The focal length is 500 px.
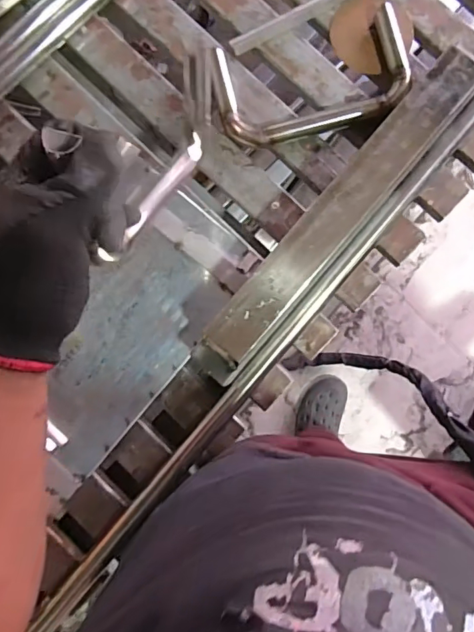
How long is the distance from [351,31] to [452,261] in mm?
971

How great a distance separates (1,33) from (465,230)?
1208 mm

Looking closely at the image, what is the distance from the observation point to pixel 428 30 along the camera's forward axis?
54.5 cm

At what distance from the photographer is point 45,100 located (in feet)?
2.035

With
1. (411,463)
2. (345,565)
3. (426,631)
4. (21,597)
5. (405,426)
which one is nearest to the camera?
(426,631)

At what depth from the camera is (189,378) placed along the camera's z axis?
59.6cm

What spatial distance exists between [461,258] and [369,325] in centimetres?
33.4

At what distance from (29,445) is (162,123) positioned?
0.387 meters

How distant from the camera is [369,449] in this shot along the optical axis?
1.418 meters

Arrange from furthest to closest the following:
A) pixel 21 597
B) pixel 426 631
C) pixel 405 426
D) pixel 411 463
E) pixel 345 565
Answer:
pixel 405 426
pixel 411 463
pixel 21 597
pixel 345 565
pixel 426 631

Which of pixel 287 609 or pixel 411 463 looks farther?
pixel 411 463

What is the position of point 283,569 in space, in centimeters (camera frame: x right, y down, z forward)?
(3.4, 16.6, 34.5)

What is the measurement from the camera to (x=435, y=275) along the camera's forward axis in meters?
1.384

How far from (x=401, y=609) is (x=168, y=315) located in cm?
38.5

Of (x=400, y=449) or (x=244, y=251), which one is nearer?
(x=244, y=251)

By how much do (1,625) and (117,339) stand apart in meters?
0.292

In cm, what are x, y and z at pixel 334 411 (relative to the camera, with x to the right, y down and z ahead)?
(27.9, 26.0, 138.6)

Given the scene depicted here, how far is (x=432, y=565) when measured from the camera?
13.61 inches

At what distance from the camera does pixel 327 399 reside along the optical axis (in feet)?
4.515

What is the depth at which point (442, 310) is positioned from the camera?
1.385 metres

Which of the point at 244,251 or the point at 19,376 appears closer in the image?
the point at 19,376

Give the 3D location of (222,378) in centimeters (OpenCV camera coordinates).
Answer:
(-1.1, 6.4, 54.9)

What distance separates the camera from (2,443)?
0.349m
